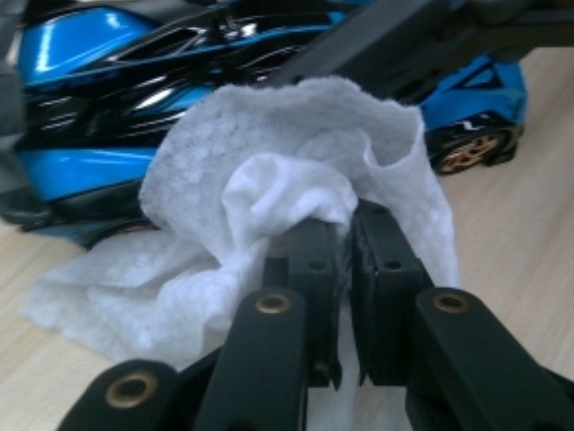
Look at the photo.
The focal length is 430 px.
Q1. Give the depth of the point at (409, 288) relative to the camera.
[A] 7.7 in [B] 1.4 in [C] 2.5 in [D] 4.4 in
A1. [C] 2.5 in

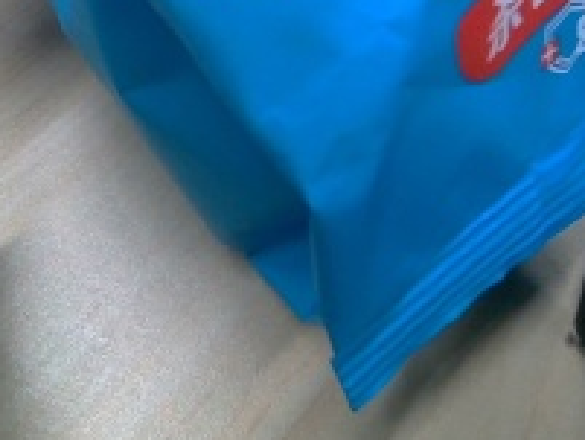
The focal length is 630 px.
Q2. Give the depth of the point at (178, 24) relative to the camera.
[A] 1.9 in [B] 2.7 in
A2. [B] 2.7 in

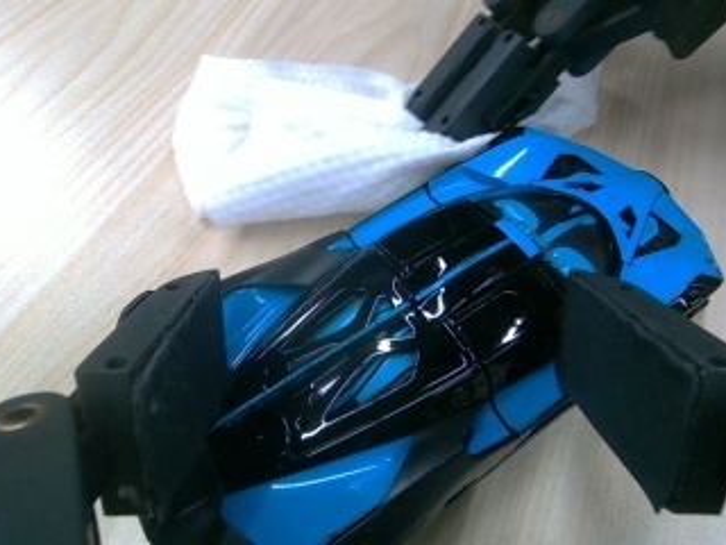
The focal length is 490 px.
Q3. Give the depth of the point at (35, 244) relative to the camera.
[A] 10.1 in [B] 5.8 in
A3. [B] 5.8 in

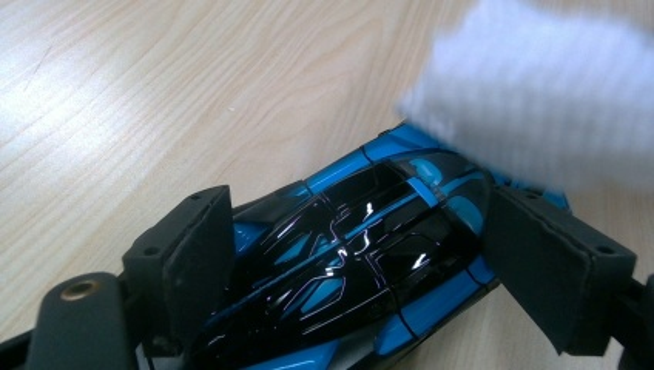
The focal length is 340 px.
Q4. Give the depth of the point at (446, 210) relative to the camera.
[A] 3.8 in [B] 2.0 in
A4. [A] 3.8 in

